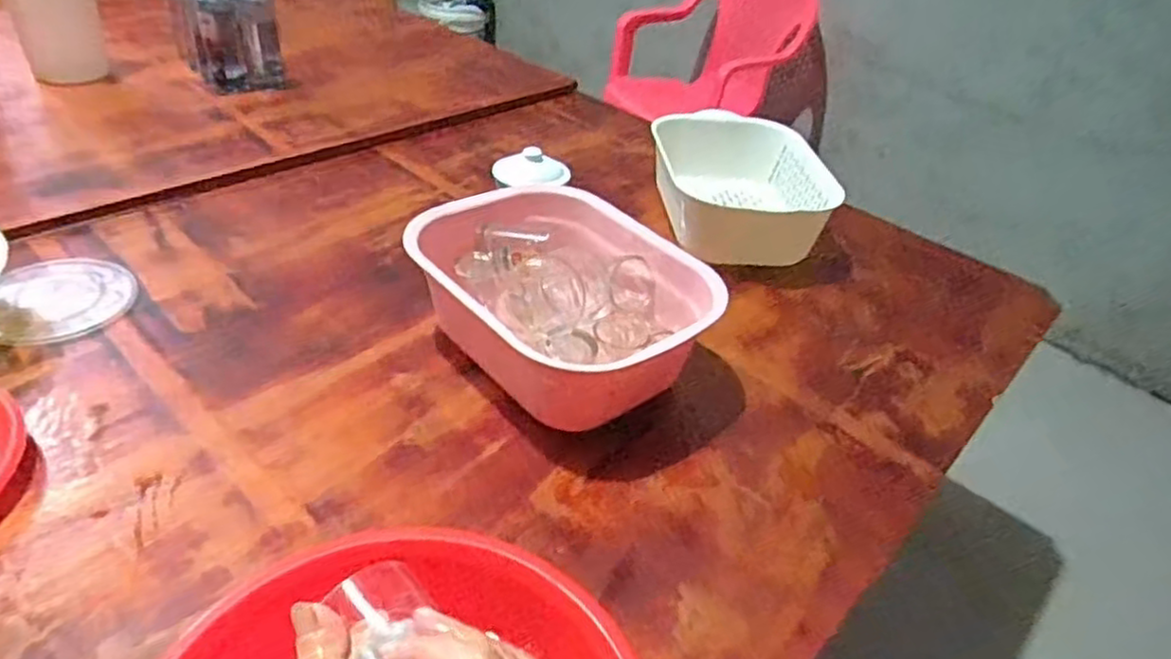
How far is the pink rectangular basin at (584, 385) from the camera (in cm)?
74.1
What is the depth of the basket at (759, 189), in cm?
99.4
